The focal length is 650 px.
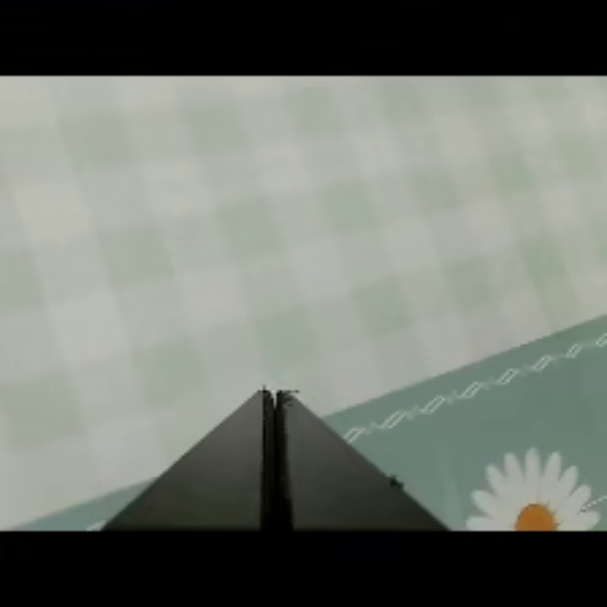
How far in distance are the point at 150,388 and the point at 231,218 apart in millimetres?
122

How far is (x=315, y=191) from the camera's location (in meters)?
0.450

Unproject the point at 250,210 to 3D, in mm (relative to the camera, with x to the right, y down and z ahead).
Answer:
(-21, -69, 431)

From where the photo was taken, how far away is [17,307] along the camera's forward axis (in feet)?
1.213

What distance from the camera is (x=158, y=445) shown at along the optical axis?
390mm

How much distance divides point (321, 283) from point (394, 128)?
0.438ft

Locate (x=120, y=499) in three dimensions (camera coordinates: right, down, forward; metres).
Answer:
(-0.094, 0.108, 0.376)

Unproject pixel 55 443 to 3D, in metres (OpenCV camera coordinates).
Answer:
(-0.128, 0.073, 0.368)

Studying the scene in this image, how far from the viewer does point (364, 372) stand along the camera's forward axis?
1.462 ft

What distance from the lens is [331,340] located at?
440 mm

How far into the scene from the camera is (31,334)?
372 millimetres

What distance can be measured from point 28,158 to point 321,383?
0.229 m

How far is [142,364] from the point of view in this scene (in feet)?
1.294

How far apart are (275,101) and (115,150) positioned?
4.61 inches

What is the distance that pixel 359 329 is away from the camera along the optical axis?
44.8cm

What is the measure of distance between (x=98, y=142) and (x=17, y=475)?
202 mm

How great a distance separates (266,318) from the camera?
1.400 feet

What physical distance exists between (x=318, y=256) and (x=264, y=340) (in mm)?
70
